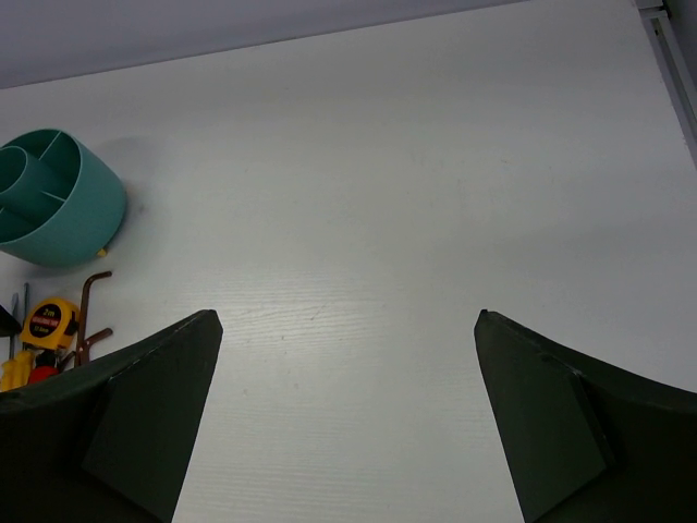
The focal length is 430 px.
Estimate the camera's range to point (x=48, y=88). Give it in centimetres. Roughly 67.9 centimetres.
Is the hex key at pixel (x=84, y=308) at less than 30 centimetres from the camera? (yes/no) No.
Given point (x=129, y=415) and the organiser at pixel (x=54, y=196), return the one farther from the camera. That would be the organiser at pixel (x=54, y=196).
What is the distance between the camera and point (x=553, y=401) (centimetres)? Roughly 9.2 centimetres from the viewpoint.
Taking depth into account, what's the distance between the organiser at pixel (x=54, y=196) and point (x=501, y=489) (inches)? My estimate is 20.2 inches.
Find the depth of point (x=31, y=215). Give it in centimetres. 46.9 centimetres or so.
